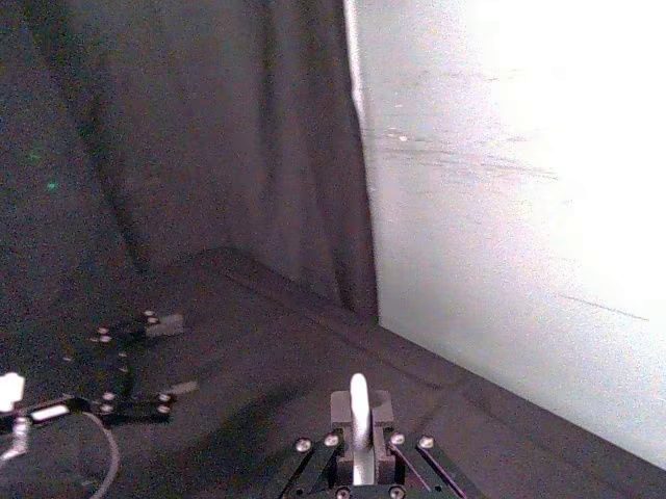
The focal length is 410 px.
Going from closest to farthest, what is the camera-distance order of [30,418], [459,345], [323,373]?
[30,418] < [323,373] < [459,345]

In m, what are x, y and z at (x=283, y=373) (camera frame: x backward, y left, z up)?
(-0.491, 0.058, -0.149)

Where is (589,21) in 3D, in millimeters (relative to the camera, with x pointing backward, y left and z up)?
(-505, -320, 285)

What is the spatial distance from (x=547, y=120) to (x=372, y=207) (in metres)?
0.405

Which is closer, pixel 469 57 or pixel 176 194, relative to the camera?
pixel 469 57

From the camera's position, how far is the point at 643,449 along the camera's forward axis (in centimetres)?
65.9

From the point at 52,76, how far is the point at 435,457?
0.748 meters

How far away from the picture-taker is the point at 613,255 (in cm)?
58.3

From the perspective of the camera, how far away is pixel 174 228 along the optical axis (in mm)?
808

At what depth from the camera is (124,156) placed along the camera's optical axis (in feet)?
2.348

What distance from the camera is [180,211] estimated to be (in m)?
0.803

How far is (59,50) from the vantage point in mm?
614

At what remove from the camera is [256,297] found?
655mm

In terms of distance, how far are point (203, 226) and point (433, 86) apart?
20.24 inches

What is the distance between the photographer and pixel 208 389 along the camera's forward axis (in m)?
0.482

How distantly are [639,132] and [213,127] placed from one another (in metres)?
0.668

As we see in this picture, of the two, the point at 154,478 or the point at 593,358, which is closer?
the point at 154,478

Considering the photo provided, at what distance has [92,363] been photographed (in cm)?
35.0

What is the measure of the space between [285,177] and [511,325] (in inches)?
20.72

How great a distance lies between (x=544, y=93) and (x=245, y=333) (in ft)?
1.769

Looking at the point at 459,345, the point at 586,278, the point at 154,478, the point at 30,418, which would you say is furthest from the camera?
the point at 459,345

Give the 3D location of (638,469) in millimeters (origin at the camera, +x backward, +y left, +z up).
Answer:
(-334, -251, -180)

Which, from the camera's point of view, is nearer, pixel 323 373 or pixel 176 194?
pixel 323 373
